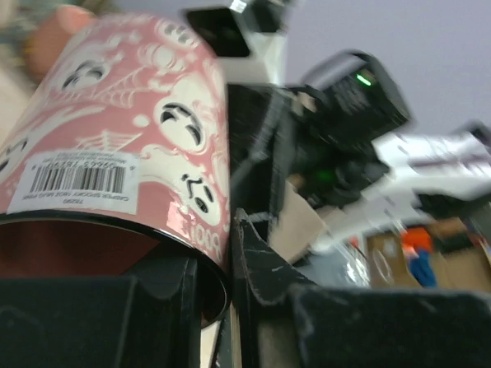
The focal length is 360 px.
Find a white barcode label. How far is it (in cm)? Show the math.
Position in the image: (74, 179)
Edge pixels: (19, 181), (138, 182)
Size in pixels = sqrt((138 - 19)**2 + (182 - 181)**2) = 119 px
True size ~ 2.9 cm
Depth = focal length * true size / size in pixels = 360 * 2.9 / 119 = 8.8 cm
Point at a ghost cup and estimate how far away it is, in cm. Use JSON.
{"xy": [103, 184], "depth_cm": 8.7}
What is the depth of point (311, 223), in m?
0.47
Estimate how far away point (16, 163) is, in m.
0.09
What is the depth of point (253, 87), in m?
0.21
